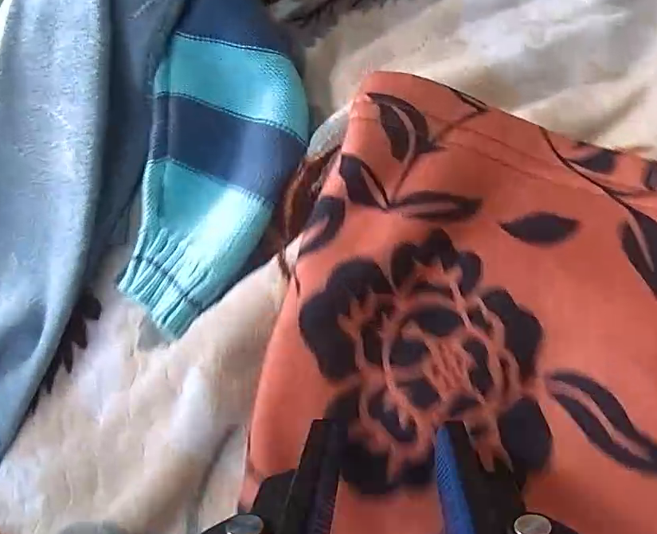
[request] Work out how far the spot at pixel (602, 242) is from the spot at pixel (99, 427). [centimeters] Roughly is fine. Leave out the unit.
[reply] 24
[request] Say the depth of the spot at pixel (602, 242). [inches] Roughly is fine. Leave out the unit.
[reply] 5
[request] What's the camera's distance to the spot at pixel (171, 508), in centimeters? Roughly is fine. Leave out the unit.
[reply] 19
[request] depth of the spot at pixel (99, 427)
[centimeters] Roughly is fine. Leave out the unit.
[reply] 23
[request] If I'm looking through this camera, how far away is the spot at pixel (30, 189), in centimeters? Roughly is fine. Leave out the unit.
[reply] 27
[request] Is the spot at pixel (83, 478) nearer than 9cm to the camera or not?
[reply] no
